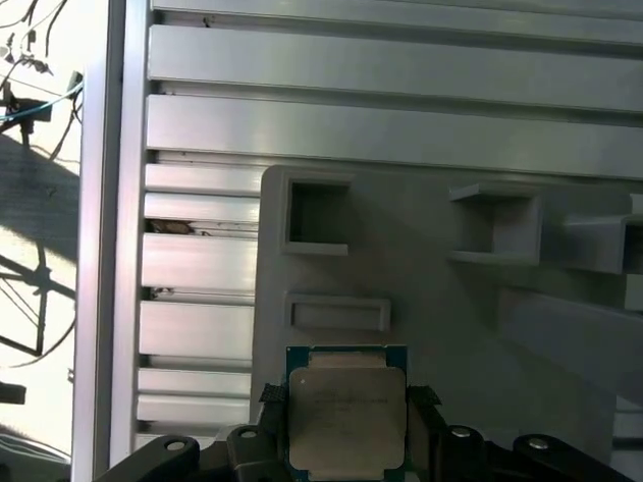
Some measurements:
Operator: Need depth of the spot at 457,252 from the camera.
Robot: ~22 cm
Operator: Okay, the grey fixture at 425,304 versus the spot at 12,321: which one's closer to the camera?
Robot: The grey fixture at 425,304
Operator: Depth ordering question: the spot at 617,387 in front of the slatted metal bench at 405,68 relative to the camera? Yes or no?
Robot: Yes
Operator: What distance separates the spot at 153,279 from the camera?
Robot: ~23 cm
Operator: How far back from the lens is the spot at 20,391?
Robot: ~105 cm
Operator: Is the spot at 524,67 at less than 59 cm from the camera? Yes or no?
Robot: Yes
